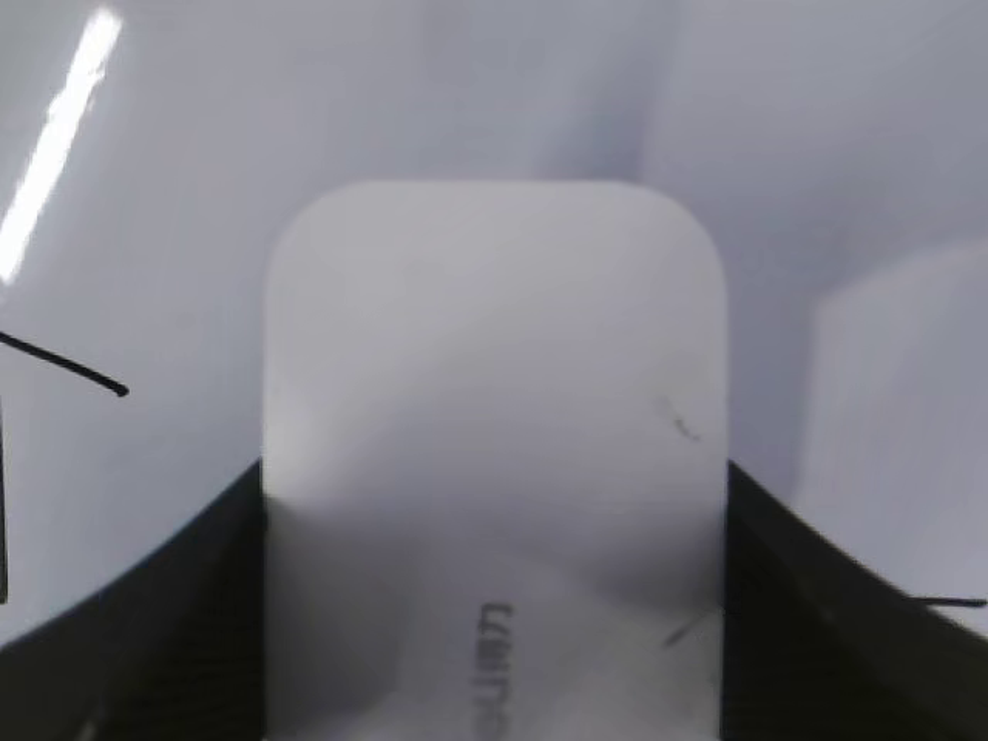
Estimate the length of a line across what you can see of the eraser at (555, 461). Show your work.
Physical size ≈ 6.0 cm
Edges: (263, 461), (726, 461)
Apparent size = 726 - 263 = 463 px
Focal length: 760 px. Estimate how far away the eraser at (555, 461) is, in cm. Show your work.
Distance from the camera = focal length × physical size / apparent size = 760 × 6.0 / 463 = 9.8 cm
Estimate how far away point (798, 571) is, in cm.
8.2
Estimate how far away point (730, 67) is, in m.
0.158
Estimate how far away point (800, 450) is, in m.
0.175
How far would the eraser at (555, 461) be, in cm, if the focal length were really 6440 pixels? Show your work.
Distance from the camera = focal length × physical size / apparent size = 6440 × 6.0 / 463 = 83.5 cm
